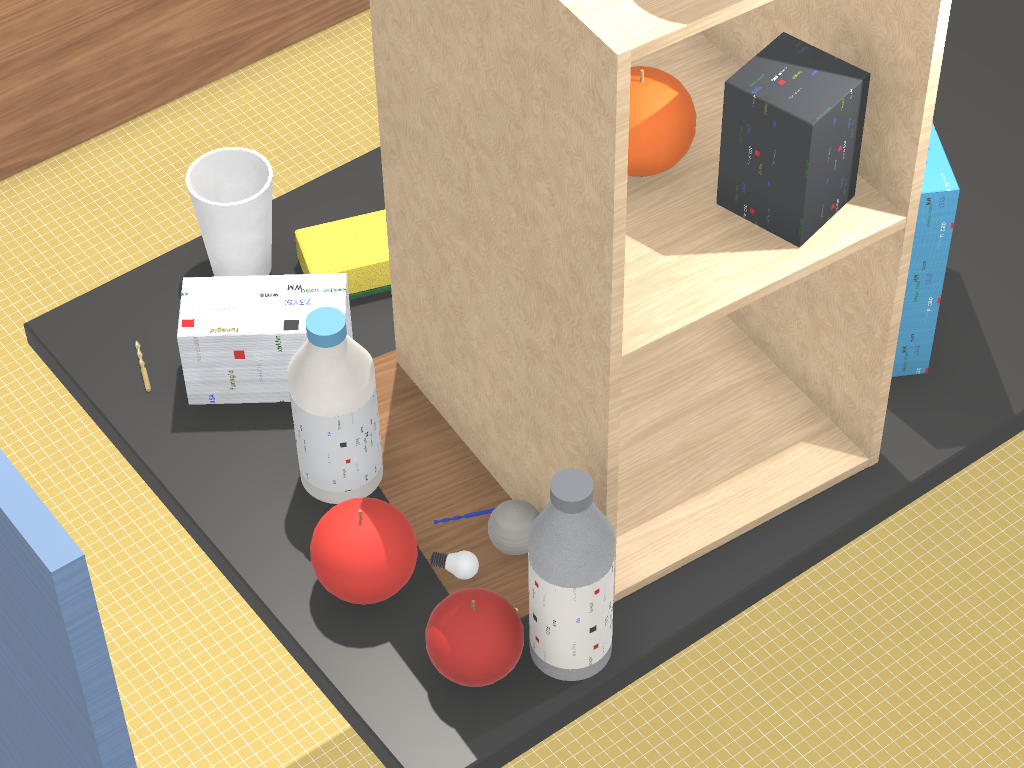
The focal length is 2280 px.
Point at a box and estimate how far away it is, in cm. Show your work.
Location: (249, 332)
Edges: (263, 275), (266, 402)
Apparent size = sqrt((266 - 263)^2 + (402 - 275)^2) = 127 px
Real size ≈ 10.4 cm
Distance from the camera = focal length * real size / apparent size = 2280 * 10.4 / 127 = 186.7 cm
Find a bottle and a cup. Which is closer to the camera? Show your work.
Bottle: at (571, 581), depth ≈ 159.1 cm
Cup: at (234, 209), depth ≈ 187.9 cm
Compare the depths: 159.1 < 187.9
Closer: bottle
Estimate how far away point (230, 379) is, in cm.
184.6
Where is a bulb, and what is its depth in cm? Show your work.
Location: (457, 563)
Edges: (430, 565), (478, 565)
Apparent size = 478 - 430 = 48 px
Real size ≈ 3.8 cm
Distance from the camera = focal length * real size / apparent size = 2280 * 3.8 / 48 = 180.5 cm
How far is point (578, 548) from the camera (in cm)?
157.6
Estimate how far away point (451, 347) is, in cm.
177.1
